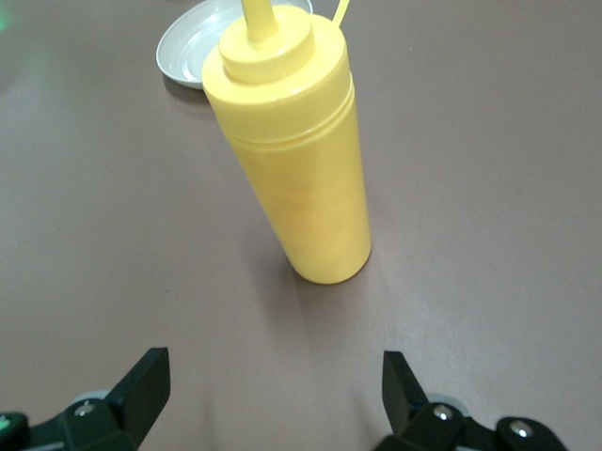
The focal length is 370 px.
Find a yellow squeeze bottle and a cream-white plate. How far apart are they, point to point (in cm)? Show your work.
Yellow squeeze bottle: at (278, 84), depth ≈ 13.0 cm
Cream-white plate: at (186, 42), depth ≈ 47.6 cm
Offset across the image ≈ 24.1 cm
Depth offset = 47.6 - 13.0 = 34.6 cm
Straight-line distance = √(offset across the image² + depth offset²) = √(24.1² + 34.6²) = 42.2 cm
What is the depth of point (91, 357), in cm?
27.6
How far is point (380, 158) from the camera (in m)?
0.31
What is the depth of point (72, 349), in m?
0.28
